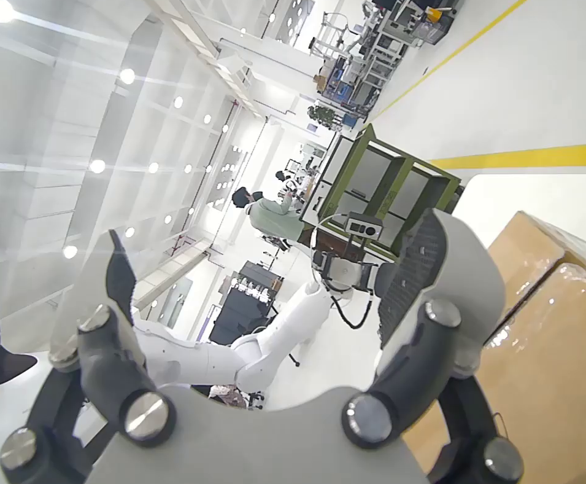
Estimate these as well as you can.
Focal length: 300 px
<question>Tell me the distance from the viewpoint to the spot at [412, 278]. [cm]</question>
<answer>9.4</answer>
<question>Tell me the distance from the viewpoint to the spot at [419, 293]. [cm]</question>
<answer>8.7</answer>
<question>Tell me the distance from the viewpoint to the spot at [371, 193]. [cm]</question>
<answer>209.1</answer>
